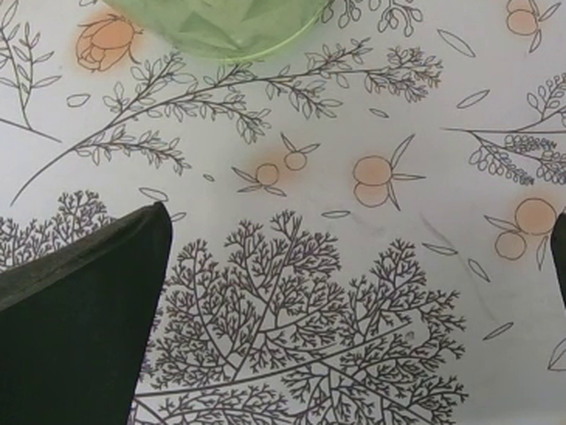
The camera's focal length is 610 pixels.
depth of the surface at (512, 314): 163 mm
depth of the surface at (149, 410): 173 mm
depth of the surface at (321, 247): 173 mm
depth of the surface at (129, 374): 135 mm
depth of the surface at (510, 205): 167 mm
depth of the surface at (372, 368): 166 mm
